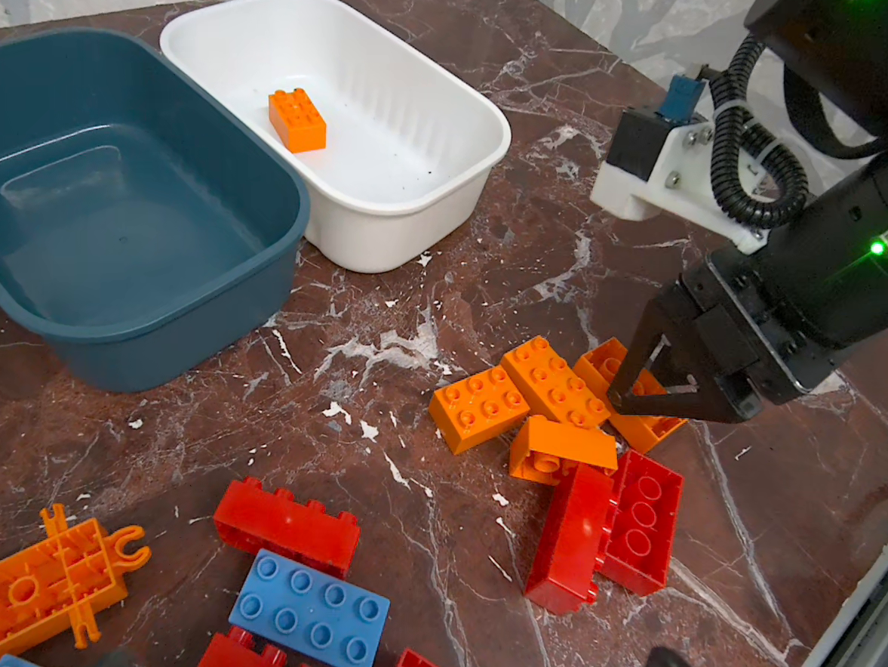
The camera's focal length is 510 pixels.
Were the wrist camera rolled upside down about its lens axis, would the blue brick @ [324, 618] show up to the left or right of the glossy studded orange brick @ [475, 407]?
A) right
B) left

A

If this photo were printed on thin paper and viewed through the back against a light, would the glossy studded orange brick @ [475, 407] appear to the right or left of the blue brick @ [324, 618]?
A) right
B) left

B

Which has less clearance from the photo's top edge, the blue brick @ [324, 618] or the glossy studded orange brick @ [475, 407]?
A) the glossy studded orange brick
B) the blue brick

A

